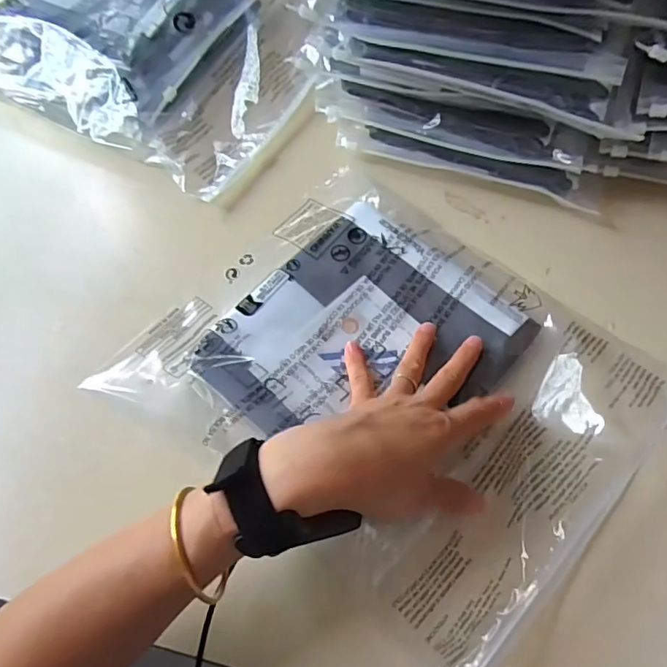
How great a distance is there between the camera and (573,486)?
12.30 inches

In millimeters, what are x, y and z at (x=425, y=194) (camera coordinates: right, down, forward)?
(88, -126, 493)

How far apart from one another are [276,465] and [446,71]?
325mm

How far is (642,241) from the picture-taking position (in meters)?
0.436

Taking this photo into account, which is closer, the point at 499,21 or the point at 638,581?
the point at 638,581

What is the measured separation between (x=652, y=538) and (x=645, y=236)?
26.1cm

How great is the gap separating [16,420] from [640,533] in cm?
87.4

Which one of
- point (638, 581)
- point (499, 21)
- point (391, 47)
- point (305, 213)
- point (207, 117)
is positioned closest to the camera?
point (638, 581)

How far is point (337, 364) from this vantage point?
392 millimetres

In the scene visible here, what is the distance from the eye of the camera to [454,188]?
49.1 cm

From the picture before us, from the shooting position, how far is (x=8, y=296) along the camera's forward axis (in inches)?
32.32

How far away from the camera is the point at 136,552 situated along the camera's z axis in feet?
0.861

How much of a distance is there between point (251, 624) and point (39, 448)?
2.296 ft

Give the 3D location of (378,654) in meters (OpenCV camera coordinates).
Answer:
(0.029, 0.202, 0.308)

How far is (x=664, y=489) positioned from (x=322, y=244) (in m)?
0.319

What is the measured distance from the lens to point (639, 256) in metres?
0.430

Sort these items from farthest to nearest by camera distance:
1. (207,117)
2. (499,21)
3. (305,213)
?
(207,117)
(305,213)
(499,21)

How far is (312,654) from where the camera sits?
0.317 metres

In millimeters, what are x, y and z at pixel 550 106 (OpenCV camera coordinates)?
(164, -168, 394)

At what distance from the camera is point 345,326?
0.409 m

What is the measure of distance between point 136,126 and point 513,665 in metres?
0.556

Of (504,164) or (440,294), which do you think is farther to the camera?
(504,164)

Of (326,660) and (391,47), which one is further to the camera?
(391,47)
